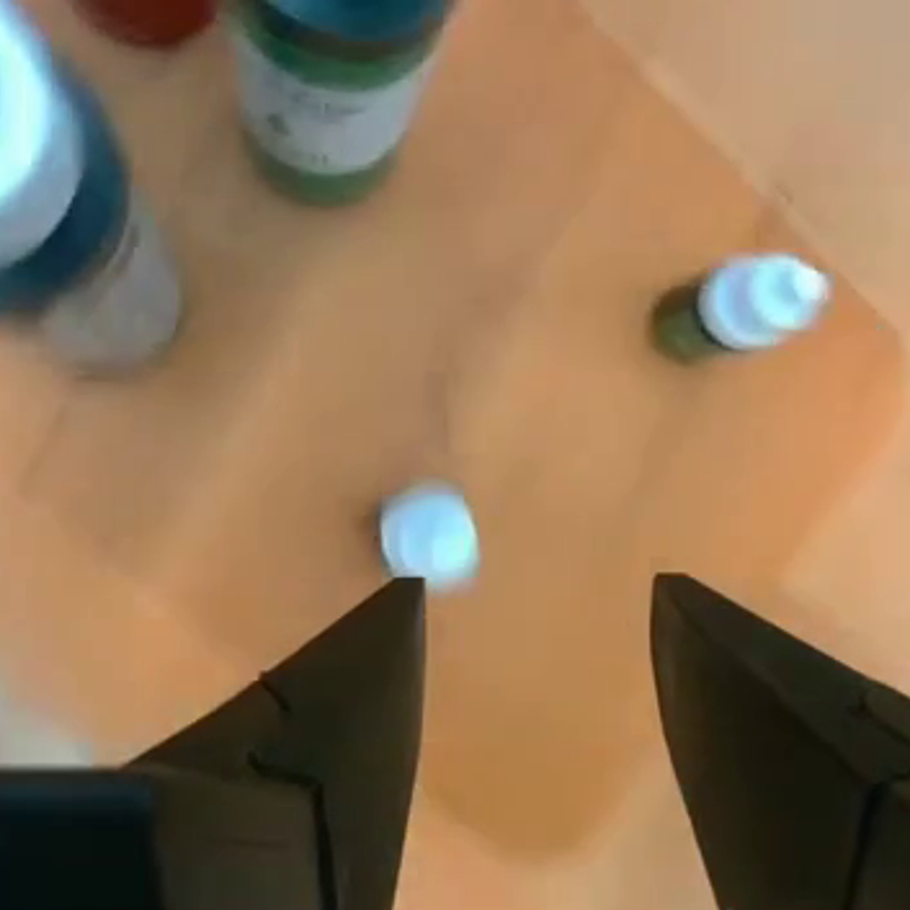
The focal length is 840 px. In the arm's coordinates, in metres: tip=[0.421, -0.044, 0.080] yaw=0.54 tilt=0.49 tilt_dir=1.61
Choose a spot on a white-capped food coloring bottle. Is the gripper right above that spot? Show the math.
White-capped food coloring bottle: pixel (431, 540)
Going straight down, the gripper lands at: (415, 582)
Error right in the picture ≈ -0.003 m
Error up in the picture ≈ 0.010 m
Picture right, in the arm's axes = (cos(yaw), sin(yaw)) = (cos(0.54), sin(0.54)) = (0.858, 0.514)
Picture up, in the arm's axes = (-sin(yaw), cos(yaw)) = (-0.514, 0.858)
Move = error right × picture right + error up × picture up = -0.003 × (0.858, 0.514) + 0.010 × (-0.514, 0.858) = (-0.008, 0.007) m
Goal = tip + move = (0.421, -0.044) + (-0.008, 0.007) = (0.413, -0.037) m
Distance to move = √((-0.008)² + 0.007²) = 0.011 m
Lined up (within 0.02 m)? 0.011 < 0.02, so yes
